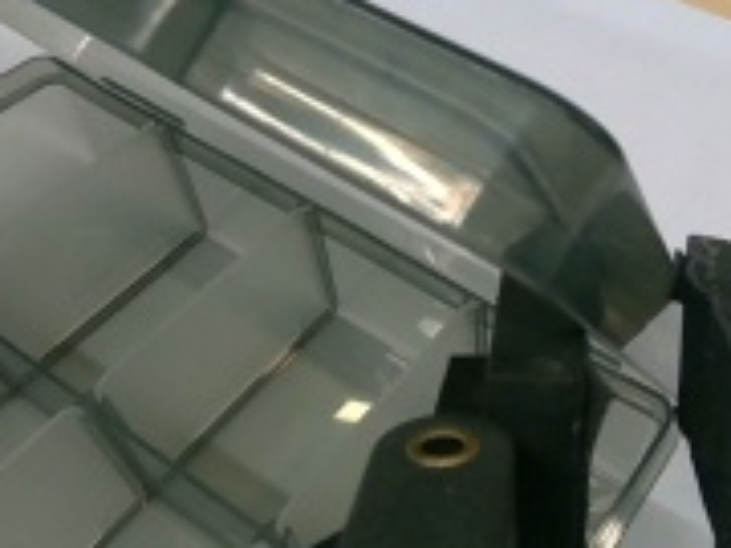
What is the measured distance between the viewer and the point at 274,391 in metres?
0.231

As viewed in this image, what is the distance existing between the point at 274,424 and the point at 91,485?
44mm

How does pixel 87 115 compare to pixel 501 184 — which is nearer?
pixel 501 184

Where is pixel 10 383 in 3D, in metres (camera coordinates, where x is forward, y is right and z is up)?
(0.235, -0.083, -0.026)

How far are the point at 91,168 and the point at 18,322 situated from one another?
40mm

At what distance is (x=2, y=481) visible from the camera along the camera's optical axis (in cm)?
17.9

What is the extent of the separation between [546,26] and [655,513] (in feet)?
0.611

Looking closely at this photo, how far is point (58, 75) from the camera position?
260 mm

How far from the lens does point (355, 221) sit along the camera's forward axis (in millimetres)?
209

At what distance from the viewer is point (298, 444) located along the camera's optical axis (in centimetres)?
22.1

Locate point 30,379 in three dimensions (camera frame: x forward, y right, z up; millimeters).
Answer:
(226, -75, -24)

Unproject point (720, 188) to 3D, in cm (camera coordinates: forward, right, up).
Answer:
(25.6, 10.8, 2.6)

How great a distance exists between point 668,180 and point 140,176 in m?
0.149

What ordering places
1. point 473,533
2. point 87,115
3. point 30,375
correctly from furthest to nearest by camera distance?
point 87,115
point 30,375
point 473,533

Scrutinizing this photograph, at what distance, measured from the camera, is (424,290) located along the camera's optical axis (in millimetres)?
213

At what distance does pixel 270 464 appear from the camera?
219 millimetres

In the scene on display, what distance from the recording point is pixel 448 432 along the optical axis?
7.0 centimetres

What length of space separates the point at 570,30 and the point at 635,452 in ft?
0.631

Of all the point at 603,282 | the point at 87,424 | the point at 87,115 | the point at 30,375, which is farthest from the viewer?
the point at 87,115

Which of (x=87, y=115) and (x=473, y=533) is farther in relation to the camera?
(x=87, y=115)

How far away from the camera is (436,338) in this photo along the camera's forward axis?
18.6cm

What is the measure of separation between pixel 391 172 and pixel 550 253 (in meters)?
0.016

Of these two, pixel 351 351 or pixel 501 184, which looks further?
pixel 351 351
